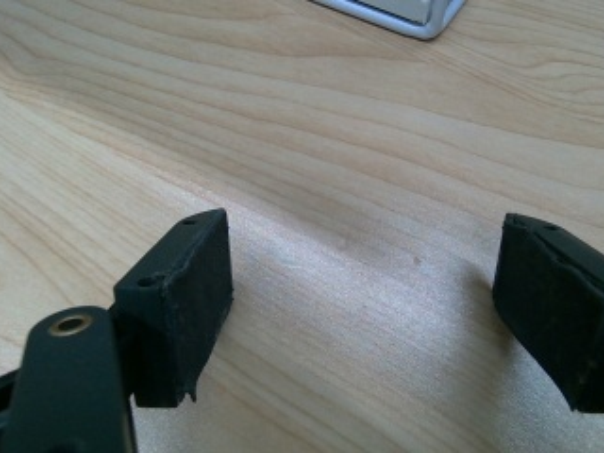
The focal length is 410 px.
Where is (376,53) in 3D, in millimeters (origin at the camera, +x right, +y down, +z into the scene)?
(27, -63, 148)

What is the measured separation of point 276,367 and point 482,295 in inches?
2.19

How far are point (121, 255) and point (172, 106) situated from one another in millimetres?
55

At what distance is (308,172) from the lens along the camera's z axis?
0.409ft

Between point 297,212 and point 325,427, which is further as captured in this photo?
point 297,212

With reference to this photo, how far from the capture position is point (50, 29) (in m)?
0.161

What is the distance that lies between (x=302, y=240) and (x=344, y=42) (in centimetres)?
8.3

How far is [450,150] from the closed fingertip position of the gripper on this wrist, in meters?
0.047

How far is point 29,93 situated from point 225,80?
6.7 cm

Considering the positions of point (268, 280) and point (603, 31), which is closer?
point (268, 280)

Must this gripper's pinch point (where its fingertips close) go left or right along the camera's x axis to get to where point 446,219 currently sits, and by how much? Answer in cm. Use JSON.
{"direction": "right", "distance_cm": 2.5}

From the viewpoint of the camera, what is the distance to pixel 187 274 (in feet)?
0.232

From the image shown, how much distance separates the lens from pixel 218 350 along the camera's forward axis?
10.1cm

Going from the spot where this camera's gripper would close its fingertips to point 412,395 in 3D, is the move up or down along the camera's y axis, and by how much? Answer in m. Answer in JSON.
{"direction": "down", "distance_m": 0.031}

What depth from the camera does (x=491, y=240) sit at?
0.111 meters

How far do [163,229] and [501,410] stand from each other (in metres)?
0.098

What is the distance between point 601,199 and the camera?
116mm

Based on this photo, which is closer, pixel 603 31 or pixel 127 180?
pixel 127 180

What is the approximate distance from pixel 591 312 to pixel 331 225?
67mm

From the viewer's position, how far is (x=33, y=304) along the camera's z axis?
4.30 inches

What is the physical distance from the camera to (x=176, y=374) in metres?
0.066

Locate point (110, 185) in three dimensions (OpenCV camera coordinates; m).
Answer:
(-0.057, -0.012, 0.126)

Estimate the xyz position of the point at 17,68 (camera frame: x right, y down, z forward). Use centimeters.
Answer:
(-10.0, -5.6, 15.1)

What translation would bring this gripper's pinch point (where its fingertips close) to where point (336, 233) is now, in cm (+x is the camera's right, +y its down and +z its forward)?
(-0.7, -0.7, 0.3)

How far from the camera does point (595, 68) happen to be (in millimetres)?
141

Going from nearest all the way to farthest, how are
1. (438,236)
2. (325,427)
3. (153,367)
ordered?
(153,367) < (325,427) < (438,236)

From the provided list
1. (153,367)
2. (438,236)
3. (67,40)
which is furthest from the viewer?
(67,40)
